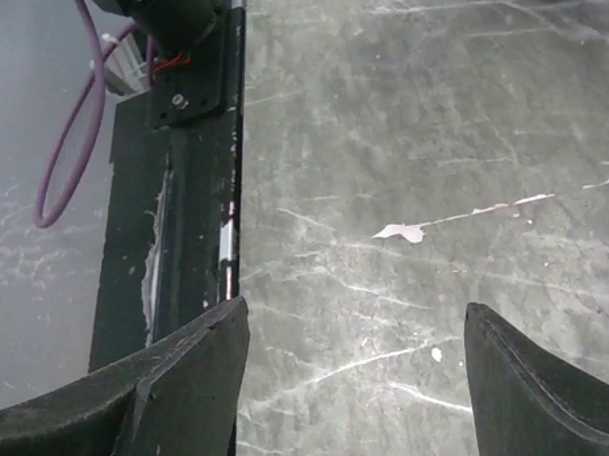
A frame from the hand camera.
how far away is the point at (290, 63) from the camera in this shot 47.7 centimeters.
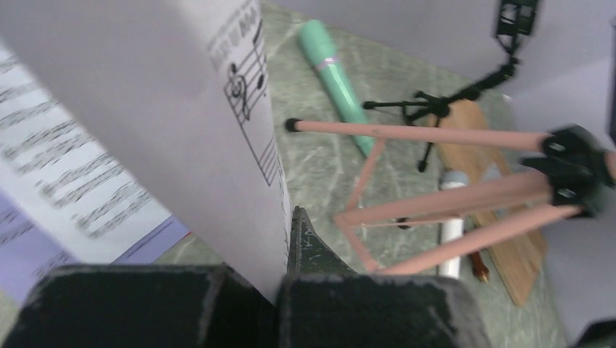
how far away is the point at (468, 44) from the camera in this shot 64.9 centimeters.
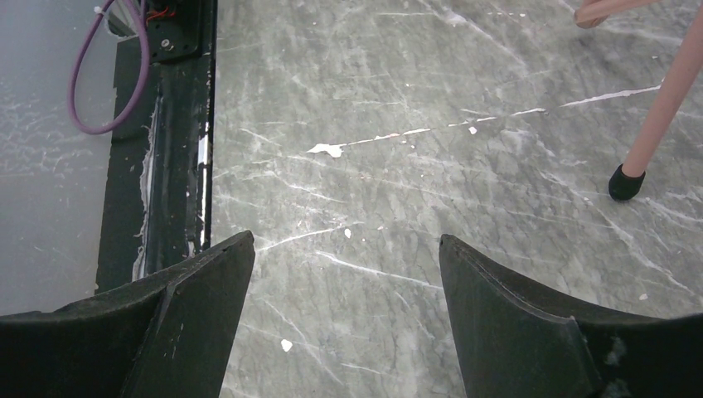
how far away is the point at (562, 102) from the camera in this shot 30.9 centimeters.
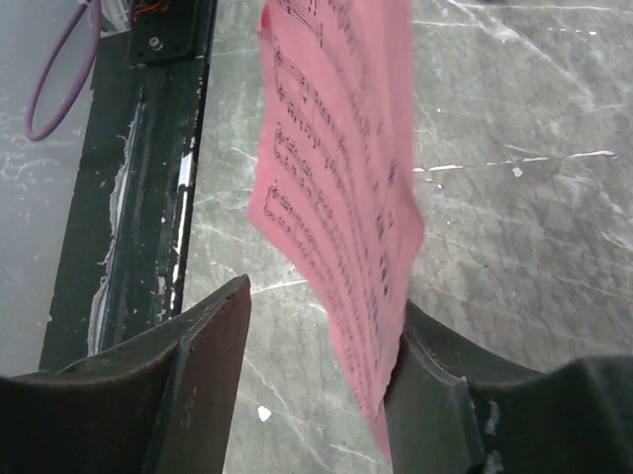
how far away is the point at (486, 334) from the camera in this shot 27.3 centimeters.
